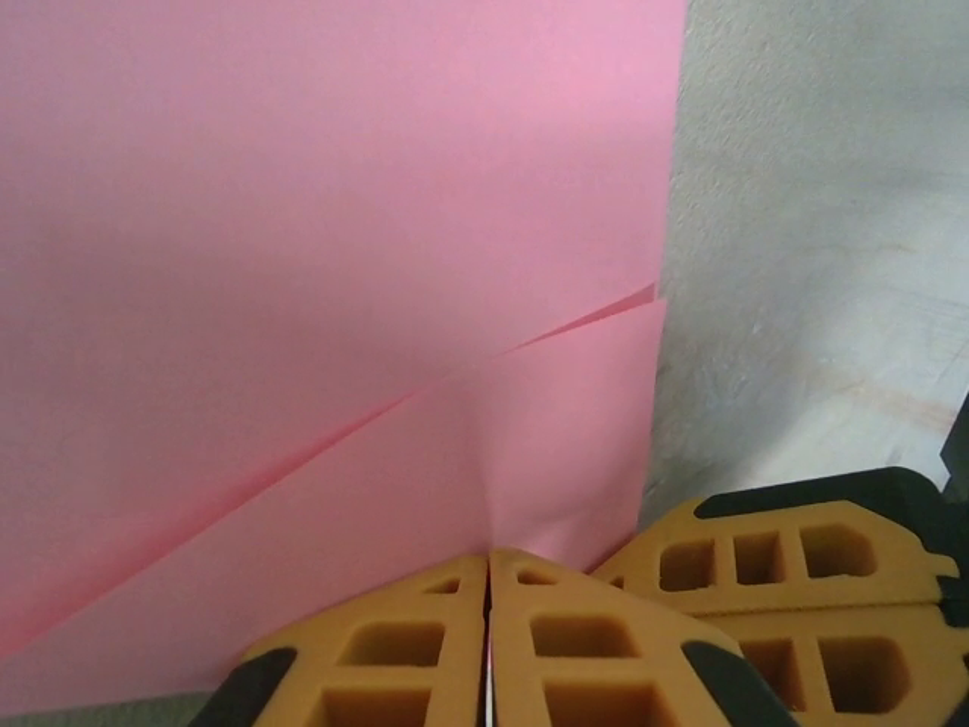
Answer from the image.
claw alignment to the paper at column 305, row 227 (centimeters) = 2 left, then 6 up
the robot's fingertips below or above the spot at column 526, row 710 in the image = above
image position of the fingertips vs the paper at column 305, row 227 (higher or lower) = lower
